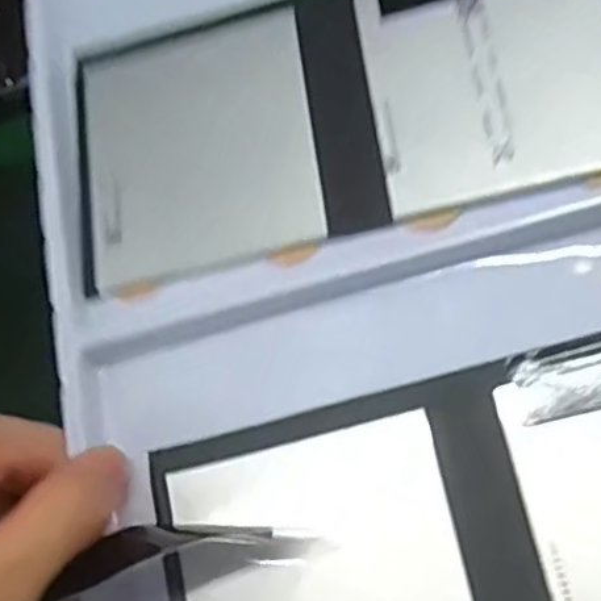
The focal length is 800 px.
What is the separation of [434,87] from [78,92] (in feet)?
0.395

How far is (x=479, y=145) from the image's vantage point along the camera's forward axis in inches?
9.45

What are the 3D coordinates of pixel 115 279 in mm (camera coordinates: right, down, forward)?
(-55, -5, 258)

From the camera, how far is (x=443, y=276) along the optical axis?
23.1 cm

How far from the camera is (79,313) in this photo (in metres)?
0.251

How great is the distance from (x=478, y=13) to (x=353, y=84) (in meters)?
0.044

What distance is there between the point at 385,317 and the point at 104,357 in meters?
0.083

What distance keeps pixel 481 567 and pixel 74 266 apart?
152 mm

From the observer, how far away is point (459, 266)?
231 mm

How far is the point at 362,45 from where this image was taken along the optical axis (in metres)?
0.266

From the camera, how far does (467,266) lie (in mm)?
231

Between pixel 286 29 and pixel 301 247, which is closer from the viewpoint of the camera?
pixel 301 247

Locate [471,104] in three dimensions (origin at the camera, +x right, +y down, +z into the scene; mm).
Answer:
(52, -57, 246)

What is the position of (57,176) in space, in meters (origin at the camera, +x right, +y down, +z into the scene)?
(-0.074, -0.036, 0.274)

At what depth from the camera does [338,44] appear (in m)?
0.270

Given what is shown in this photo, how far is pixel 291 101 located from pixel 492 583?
0.159 meters

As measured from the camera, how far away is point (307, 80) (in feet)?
0.879

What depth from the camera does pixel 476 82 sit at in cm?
24.9

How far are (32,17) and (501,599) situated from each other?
24.6 cm
